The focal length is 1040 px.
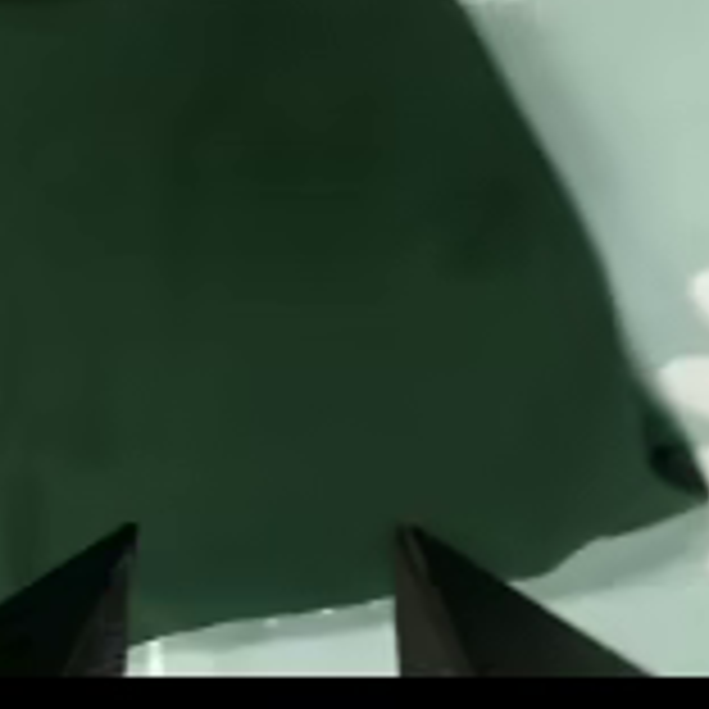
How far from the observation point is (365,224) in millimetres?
258

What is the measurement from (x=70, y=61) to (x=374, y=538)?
0.16m

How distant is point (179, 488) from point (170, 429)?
19mm

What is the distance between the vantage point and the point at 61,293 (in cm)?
31.1

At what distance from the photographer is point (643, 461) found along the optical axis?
0.802 ft

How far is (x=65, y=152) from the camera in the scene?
29.4 cm

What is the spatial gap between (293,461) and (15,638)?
0.15 m

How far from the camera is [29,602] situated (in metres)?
0.15

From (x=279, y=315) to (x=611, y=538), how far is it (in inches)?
3.91

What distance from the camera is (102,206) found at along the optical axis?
29.3 cm

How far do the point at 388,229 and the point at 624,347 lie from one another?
6.2 cm

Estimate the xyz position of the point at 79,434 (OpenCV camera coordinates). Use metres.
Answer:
(-0.087, 0.025, 0.325)

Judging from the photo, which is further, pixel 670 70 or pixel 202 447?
pixel 202 447

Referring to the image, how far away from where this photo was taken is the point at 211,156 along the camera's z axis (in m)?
0.27

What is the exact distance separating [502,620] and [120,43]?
7.60 inches

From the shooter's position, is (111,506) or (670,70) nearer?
(670,70)

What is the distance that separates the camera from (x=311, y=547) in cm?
29.4

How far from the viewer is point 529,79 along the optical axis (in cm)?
23.0

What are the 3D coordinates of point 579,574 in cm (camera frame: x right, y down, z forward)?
(5.5, 5.4, 26.1)

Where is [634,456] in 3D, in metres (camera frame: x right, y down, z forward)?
(0.063, 0.023, 0.245)
